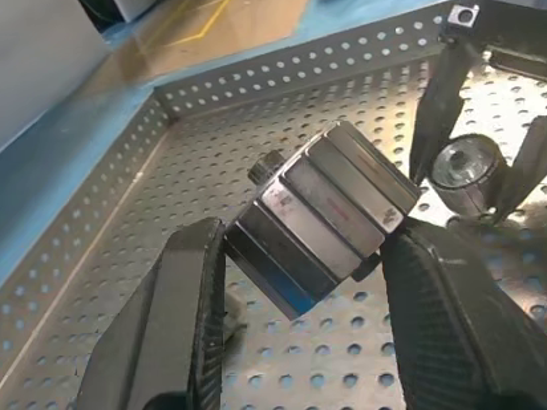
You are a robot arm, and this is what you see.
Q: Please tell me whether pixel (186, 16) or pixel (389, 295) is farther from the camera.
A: pixel (186, 16)
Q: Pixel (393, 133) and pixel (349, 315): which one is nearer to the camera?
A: pixel (349, 315)
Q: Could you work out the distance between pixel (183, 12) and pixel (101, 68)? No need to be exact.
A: 0.18 m
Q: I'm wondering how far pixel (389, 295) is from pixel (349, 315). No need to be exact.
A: 0.15 m
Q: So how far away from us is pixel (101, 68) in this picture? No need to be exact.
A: 0.77 m
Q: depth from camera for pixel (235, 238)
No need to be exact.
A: 0.09 m
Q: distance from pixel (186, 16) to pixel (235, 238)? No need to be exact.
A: 0.79 m
